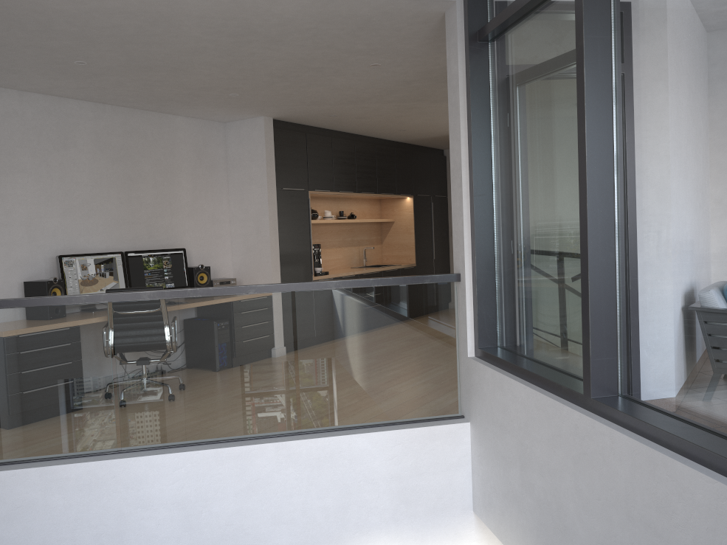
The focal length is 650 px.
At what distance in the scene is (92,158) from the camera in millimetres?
6131

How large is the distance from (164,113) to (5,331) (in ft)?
12.7

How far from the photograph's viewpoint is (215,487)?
3.68m

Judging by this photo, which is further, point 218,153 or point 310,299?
point 218,153

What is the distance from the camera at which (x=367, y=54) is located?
4.90 m

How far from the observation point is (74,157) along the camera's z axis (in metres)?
5.98

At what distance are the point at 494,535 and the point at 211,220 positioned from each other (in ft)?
16.1

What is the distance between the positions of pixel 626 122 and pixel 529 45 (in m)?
0.96

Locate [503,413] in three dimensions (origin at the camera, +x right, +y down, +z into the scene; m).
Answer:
(0.74, 0.74, 3.46)

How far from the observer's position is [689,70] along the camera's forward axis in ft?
7.22

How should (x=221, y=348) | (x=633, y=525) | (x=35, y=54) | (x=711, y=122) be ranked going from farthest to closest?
(x=35, y=54), (x=221, y=348), (x=633, y=525), (x=711, y=122)

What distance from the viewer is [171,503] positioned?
11.9ft

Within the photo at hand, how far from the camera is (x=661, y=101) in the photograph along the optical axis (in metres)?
2.35

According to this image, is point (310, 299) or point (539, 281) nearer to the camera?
point (539, 281)

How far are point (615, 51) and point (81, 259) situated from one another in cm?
488

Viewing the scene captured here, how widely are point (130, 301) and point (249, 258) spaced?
390 centimetres

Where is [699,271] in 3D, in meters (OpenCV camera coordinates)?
(1.13, 0.00, 2.21)

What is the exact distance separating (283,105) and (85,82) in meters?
1.98

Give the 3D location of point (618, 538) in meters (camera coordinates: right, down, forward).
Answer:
(0.96, 1.00, 2.47)

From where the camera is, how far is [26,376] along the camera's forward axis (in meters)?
3.54

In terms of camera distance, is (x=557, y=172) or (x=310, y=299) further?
(x=310, y=299)

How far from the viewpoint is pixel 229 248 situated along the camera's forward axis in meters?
7.63

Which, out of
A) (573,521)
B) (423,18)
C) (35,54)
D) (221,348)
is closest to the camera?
(573,521)
